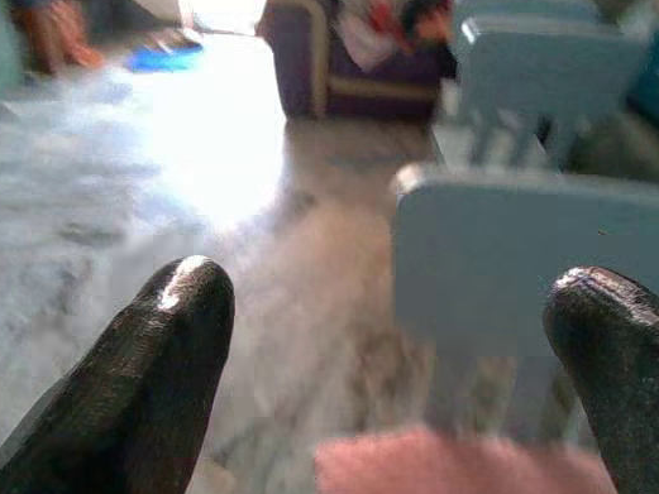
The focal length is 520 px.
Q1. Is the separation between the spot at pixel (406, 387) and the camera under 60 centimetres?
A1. No

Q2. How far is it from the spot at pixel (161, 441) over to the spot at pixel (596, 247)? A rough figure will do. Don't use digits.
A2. Fifty-one centimetres

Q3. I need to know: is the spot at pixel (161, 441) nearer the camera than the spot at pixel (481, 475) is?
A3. Yes

